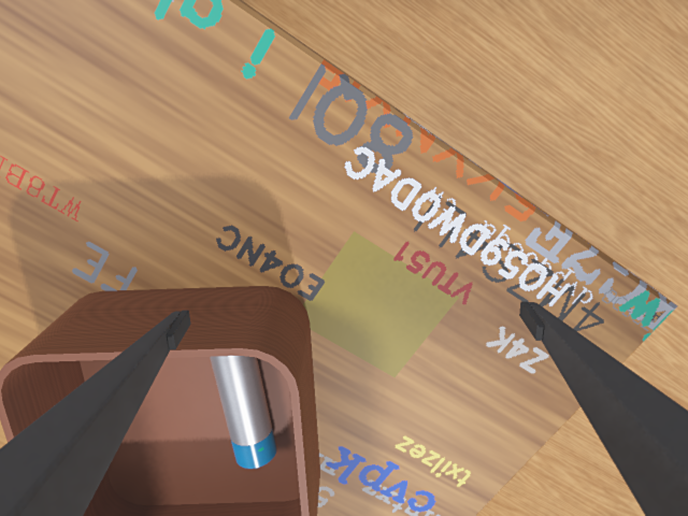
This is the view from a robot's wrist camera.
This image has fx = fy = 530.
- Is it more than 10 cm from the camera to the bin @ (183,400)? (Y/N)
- Y
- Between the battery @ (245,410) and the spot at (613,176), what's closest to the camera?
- The battery @ (245,410) is nearer.
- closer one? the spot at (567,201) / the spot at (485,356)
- I'd say the spot at (485,356).
